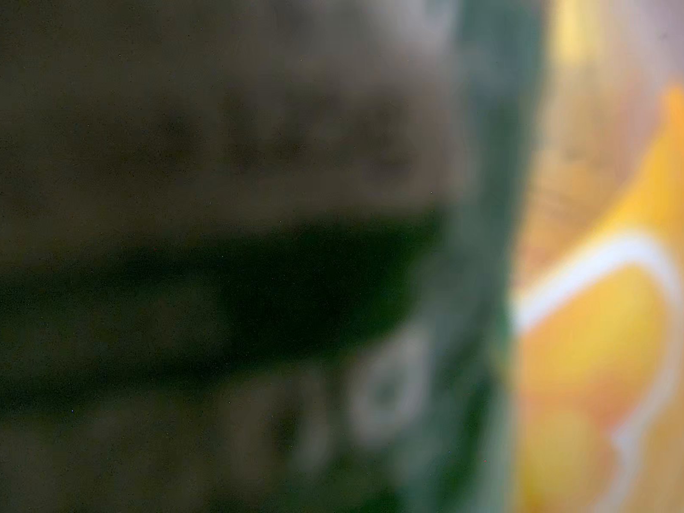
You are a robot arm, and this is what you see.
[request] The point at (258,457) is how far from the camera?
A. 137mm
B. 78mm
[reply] B
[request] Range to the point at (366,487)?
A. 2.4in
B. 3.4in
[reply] B
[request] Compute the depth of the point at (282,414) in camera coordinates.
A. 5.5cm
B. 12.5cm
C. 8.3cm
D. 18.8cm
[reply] C
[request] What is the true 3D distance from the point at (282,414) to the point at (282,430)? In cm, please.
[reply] 0.4cm
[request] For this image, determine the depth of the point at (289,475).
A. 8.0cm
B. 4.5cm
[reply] A
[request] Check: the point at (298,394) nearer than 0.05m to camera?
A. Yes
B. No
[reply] B
